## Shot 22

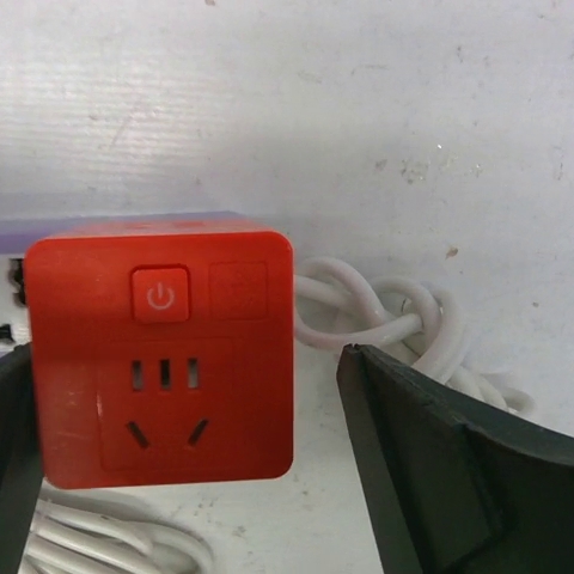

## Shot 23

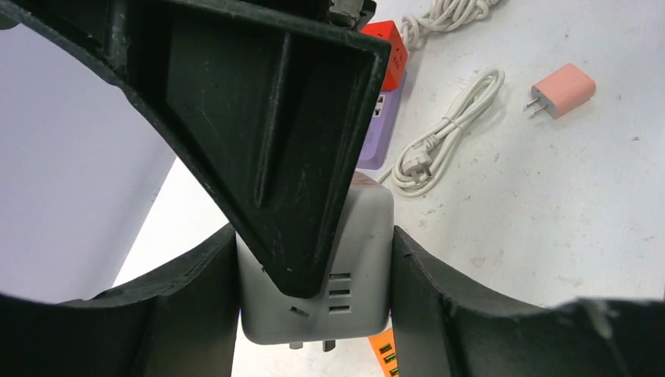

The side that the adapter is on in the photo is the right.
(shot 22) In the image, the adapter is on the left.
